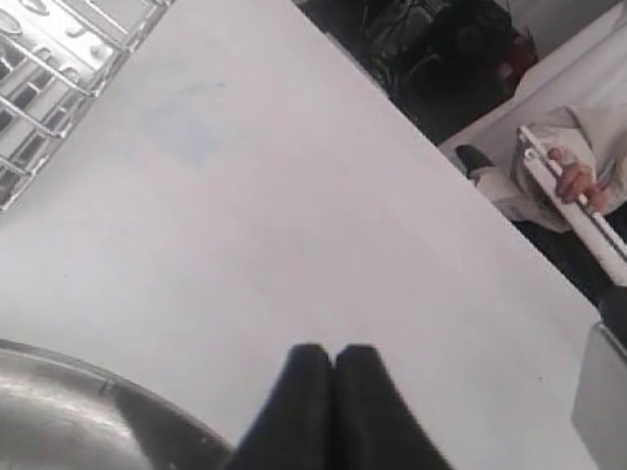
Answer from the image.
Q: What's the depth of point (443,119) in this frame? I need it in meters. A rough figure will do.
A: 3.6
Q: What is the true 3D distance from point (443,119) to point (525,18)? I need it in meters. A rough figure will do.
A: 0.6
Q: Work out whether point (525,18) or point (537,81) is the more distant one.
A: point (525,18)
